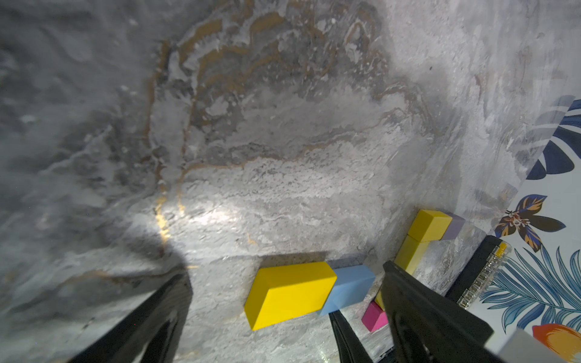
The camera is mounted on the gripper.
depth of the surface at (362, 123) relative to the surface at (138, 248), how much more
[inches] Return JSON.
=> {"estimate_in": 1.6}
please estimate depth for the surface at (213, 57)
[inches] Return JSON.
=> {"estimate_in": 2.9}
How much extra depth does the surface at (398, 61) have over the surface at (96, 253) (inches)? Return JSON.
=> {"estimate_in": 1.8}
How far into the scene is the surface at (51, 322), counting from the camera (inches)? Return JSON.
=> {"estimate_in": 3.0}
